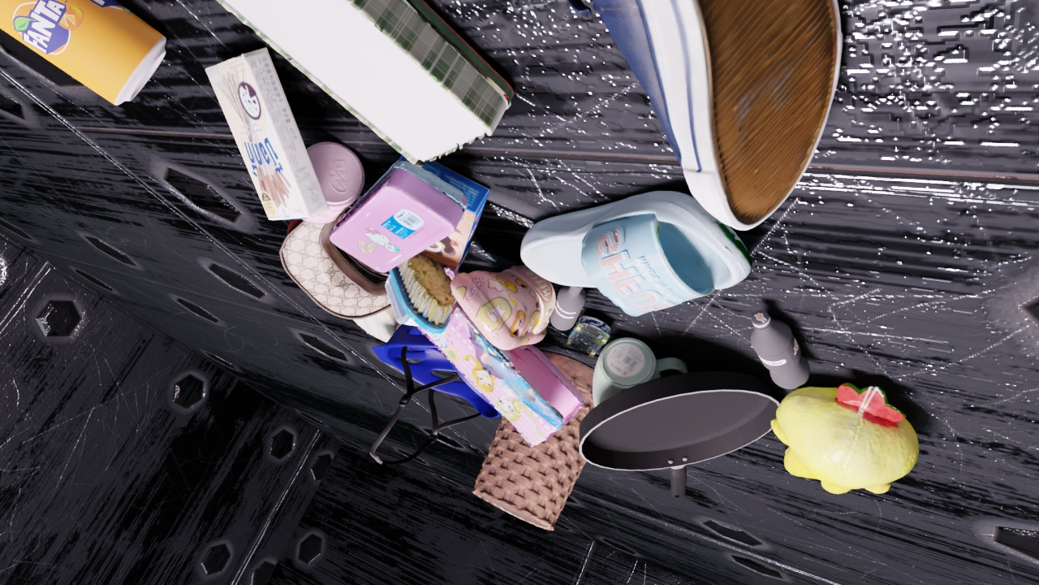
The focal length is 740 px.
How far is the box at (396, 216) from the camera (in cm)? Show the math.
Opposite edges: (345, 253), (428, 172)
Actual size parallel to the image plane: about 11.0 cm
Size in pixels = sqrt((428 - 345)^2 + (253 - 172)^2) = 116 px
Depth = focal length * actual size / size in pixels = 740 * 11.0 / 116 = 70.2 cm
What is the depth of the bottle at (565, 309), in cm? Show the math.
Opposite edges: (574, 286), (561, 331)
Actual size parallel to the image plane: about 5.0 cm
Size in pixels = sqrt((574 - 561)^2 + (331 - 286)^2) = 47 px
Depth = focal length * actual size / size in pixels = 740 * 5.0 / 47 = 78.7 cm
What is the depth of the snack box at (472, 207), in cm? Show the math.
Opposite edges: (394, 163), (483, 208)
Actual size parallel to the image plane: about 10.0 cm
Size in pixels = sqrt((483 - 394)^2 + (208 - 163)^2) = 100 px
Depth = focal length * actual size / size in pixels = 740 * 10.0 / 100 = 74.0 cm
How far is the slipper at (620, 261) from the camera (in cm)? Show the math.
Opposite edges: (544, 279), (734, 231)
Actual size parallel to the image plane: about 16.6 cm
Size in pixels = sqrt((734 - 544)^2 + (279 - 231)^2) = 196 px
Depth = focal length * actual size / size in pixels = 740 * 16.6 / 196 = 62.7 cm
